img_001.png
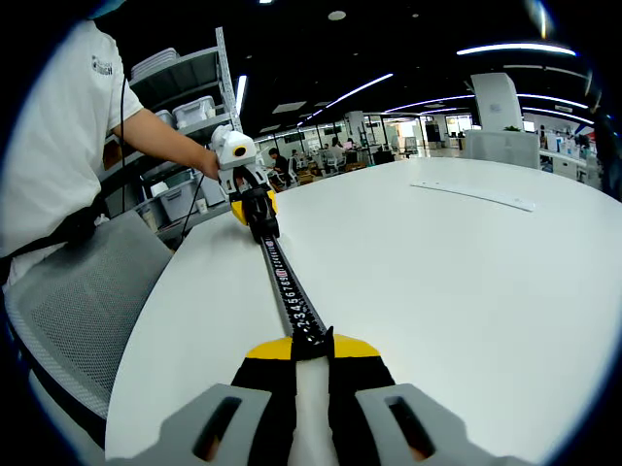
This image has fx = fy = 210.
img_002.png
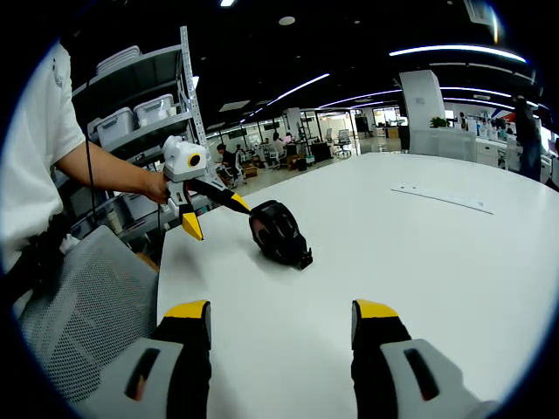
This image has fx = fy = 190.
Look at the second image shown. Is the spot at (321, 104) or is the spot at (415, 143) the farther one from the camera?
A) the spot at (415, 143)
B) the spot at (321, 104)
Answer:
B)
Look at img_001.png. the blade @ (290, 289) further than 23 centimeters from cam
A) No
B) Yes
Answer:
A)
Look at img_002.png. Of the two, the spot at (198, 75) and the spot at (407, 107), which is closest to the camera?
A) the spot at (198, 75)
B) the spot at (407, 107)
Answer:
A)
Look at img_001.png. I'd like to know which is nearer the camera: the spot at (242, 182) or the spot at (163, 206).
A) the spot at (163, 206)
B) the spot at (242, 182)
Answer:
B)
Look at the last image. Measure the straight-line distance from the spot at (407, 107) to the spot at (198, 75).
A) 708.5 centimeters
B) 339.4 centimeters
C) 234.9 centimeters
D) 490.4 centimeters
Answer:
D)
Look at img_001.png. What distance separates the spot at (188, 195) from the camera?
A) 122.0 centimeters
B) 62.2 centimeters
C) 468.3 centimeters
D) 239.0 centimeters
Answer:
A)
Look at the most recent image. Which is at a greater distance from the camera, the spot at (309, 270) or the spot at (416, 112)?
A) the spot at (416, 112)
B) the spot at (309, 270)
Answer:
A)
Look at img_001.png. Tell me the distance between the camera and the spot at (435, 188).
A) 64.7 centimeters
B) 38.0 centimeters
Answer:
B)
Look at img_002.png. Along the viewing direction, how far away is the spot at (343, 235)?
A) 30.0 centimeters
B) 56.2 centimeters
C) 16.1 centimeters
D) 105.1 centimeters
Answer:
A)
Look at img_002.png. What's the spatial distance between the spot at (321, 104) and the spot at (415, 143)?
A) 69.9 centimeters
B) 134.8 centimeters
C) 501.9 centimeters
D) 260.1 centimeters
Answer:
C)
